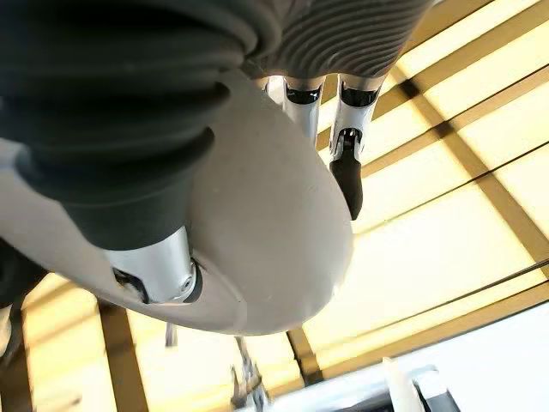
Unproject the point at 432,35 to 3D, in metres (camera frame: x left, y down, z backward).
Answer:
(-0.502, -0.535, -0.801)

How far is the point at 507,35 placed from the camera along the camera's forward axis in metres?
0.725

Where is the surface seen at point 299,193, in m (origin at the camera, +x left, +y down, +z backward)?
(-0.013, -0.009, -0.094)

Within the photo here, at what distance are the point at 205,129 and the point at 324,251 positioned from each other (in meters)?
0.080

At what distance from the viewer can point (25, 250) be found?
0.501ft

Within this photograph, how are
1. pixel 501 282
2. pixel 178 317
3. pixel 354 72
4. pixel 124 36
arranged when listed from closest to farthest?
1. pixel 124 36
2. pixel 354 72
3. pixel 178 317
4. pixel 501 282

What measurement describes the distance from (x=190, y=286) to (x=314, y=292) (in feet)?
0.205

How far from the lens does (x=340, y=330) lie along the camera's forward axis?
669mm

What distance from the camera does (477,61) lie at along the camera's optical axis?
739mm

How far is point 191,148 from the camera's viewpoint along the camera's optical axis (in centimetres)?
6.4

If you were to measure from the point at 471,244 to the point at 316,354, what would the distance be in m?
0.439

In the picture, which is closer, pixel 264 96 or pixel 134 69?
pixel 134 69

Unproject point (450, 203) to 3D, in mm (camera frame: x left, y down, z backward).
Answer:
(-452, -35, -654)

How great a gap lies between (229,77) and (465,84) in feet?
2.997

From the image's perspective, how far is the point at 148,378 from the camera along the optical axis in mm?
905

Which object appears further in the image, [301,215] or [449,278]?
[449,278]

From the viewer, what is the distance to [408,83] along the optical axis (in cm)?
79.7

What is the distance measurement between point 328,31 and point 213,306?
118 millimetres

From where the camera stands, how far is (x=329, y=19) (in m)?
0.066

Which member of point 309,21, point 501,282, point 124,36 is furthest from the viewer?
point 501,282

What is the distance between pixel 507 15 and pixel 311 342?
1033 millimetres

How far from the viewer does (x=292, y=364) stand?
2.220 feet

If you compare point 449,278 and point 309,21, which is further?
point 449,278
